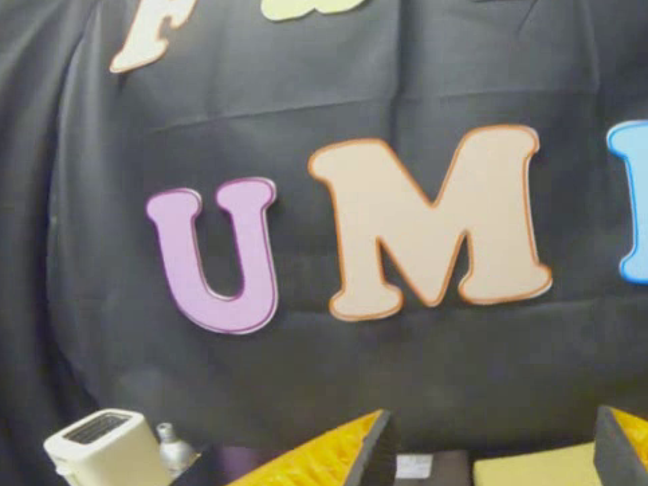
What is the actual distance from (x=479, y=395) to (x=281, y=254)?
0.435 metres

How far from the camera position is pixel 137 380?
900 mm

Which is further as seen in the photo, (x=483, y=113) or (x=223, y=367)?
(x=223, y=367)

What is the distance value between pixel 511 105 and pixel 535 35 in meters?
0.167

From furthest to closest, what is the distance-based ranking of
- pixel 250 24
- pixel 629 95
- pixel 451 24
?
pixel 250 24, pixel 451 24, pixel 629 95

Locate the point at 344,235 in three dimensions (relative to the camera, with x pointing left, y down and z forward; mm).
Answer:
(-32, -14, 720)

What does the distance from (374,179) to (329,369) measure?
38.0 centimetres

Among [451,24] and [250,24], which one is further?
[250,24]

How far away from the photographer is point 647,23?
554mm

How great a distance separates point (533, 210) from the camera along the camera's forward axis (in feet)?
2.082

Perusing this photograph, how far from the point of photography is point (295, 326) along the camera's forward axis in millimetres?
765

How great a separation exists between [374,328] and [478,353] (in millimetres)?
178

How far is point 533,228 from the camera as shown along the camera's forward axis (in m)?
0.635

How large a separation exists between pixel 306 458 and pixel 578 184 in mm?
671

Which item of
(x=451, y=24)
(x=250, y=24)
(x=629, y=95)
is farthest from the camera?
(x=250, y=24)

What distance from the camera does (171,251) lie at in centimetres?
84.2

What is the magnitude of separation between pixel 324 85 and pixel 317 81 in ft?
0.056

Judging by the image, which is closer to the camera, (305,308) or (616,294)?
(616,294)

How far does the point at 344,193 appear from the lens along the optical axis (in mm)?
716

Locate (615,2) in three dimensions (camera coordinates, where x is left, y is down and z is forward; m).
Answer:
(-0.487, -0.538, 0.573)

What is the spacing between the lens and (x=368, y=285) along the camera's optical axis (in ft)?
2.343

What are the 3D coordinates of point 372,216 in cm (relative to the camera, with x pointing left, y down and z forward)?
(-7.7, -4.8, 70.4)

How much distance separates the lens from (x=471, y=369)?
674 millimetres
